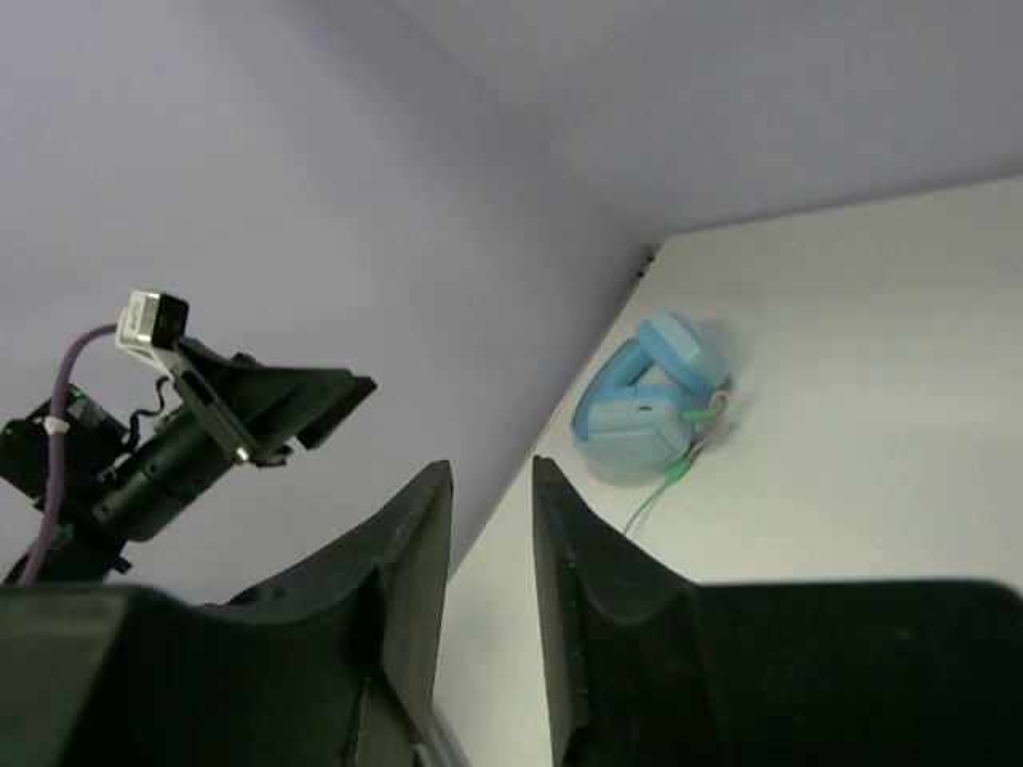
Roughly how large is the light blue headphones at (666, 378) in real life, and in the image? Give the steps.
True size ~ 16.8 cm
Opposite edges: (605, 464), (702, 330)
Apparent size = sqrt((702 - 605)**2 + (464 - 330)**2) = 165 px
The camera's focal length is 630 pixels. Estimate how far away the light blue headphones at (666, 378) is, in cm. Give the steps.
Depth = focal length * true size / apparent size = 630 * 16.8 / 165 = 64.1 cm
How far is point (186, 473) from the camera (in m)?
0.450
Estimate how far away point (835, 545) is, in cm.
45.8
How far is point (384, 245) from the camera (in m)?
0.839
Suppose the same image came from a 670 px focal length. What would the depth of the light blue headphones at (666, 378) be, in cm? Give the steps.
Depth = focal length * true size / apparent size = 670 * 16.8 / 165 = 68.2 cm
